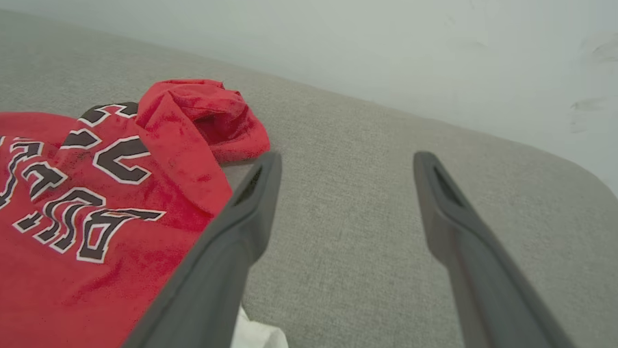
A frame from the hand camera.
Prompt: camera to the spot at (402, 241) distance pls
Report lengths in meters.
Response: roughly 0.275 m

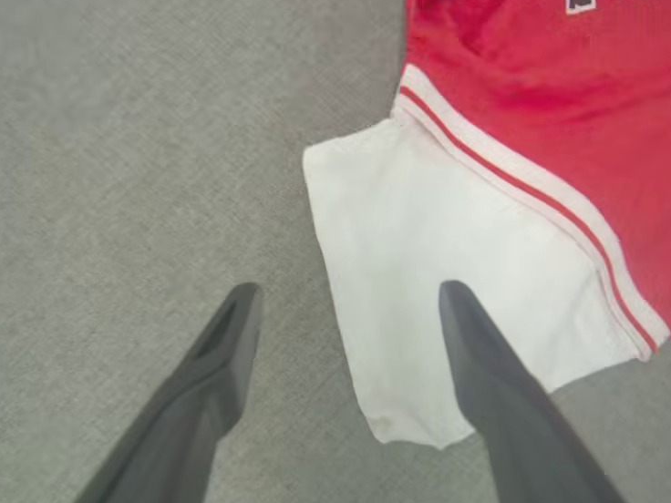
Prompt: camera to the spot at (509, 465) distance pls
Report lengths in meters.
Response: roughly 0.066 m

